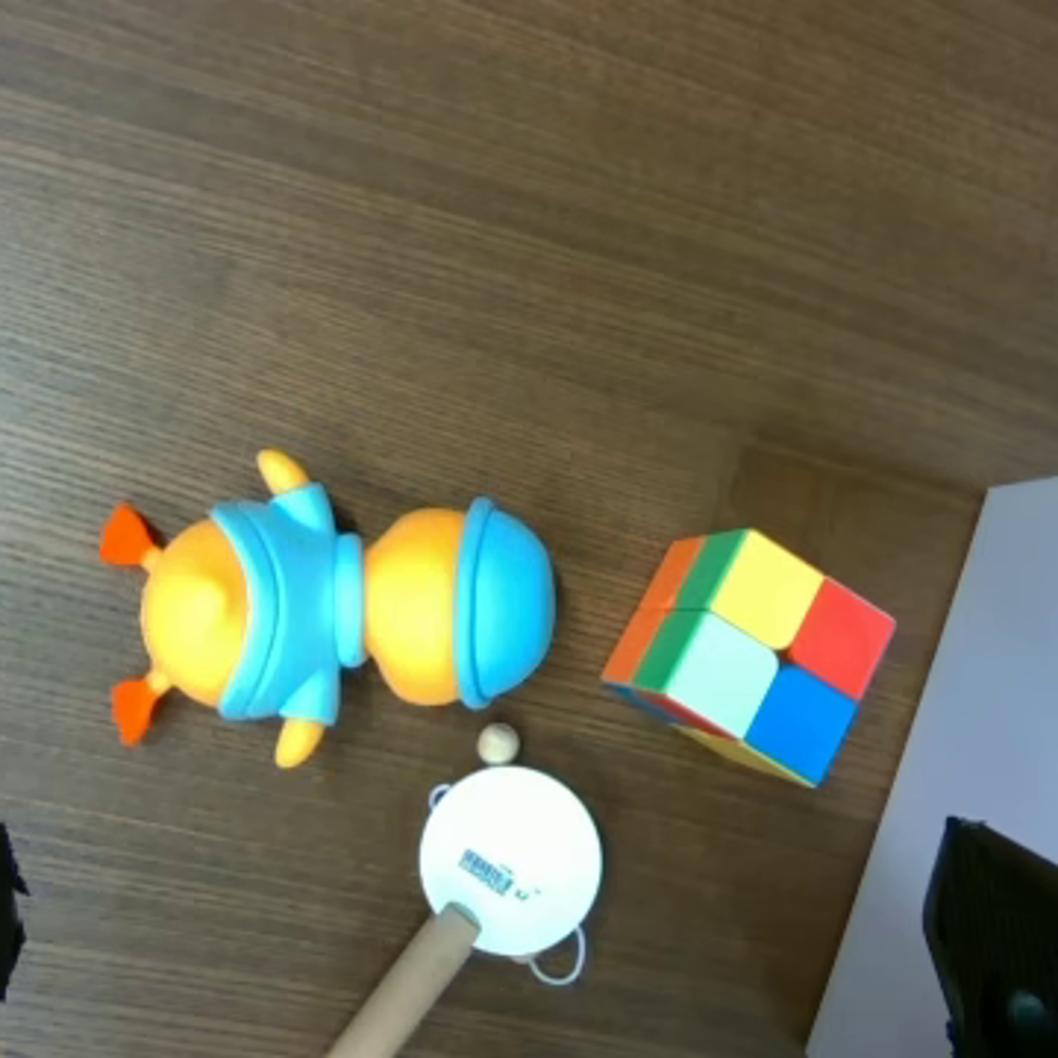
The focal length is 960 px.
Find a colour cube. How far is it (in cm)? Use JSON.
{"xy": [750, 653], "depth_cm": 24.2}
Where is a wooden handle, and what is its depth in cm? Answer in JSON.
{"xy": [407, 988], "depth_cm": 25.4}
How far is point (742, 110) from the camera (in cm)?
31.3
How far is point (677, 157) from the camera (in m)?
0.306
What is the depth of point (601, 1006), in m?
0.278
